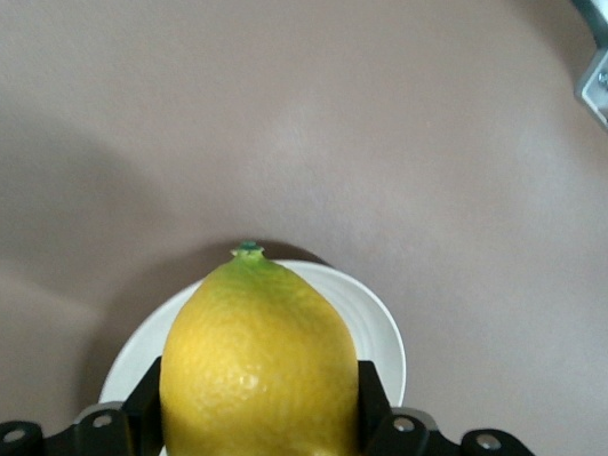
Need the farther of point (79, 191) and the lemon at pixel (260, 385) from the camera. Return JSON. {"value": "point (79, 191)"}
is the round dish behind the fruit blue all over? No, it's white.
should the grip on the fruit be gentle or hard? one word Gentle
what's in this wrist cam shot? A yellow fruit with a greenish top sits between black gripper fingers, with a round white dish behind it on a plain beige-grey surface.
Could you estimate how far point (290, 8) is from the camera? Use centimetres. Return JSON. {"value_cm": 24.9}
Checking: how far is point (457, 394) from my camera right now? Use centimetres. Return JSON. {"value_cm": 37.6}
